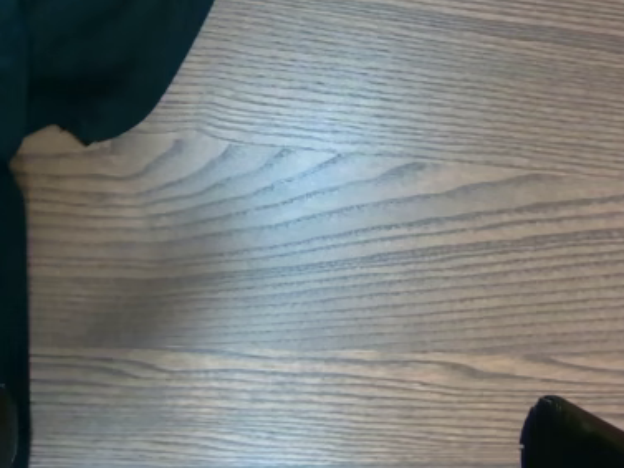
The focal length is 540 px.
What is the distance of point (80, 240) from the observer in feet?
0.957

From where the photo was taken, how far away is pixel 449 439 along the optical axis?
1.173 ft

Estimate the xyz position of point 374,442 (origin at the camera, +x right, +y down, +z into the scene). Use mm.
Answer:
(39, 132, 345)

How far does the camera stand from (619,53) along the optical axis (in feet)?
1.183

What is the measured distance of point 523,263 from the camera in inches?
14.11

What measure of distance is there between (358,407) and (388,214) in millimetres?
122

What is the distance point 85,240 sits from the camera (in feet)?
0.960

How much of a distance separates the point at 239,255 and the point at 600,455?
0.824 ft

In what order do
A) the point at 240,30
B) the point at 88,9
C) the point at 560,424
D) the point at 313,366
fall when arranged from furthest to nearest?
the point at 313,366 > the point at 240,30 > the point at 88,9 > the point at 560,424

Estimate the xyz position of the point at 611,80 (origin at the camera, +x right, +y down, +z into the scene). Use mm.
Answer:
(194, -101, 361)

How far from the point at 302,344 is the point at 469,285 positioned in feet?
0.373

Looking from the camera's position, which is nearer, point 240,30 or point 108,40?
point 108,40

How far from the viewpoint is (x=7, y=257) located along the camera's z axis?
271 millimetres

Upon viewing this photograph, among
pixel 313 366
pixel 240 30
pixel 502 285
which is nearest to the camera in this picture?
pixel 240 30

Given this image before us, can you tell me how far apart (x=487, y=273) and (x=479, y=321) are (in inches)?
1.24

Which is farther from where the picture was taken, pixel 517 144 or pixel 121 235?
pixel 517 144

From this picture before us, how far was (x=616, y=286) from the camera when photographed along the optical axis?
0.376 m

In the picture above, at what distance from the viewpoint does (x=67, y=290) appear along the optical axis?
29.3 centimetres

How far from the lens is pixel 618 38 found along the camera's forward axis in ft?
1.179

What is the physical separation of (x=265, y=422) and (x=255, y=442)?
0.014 m

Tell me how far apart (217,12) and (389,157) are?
132 mm

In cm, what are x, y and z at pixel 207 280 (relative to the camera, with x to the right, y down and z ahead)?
(-6.1, 2.7, 31.1)

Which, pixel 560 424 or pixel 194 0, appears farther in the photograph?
pixel 194 0
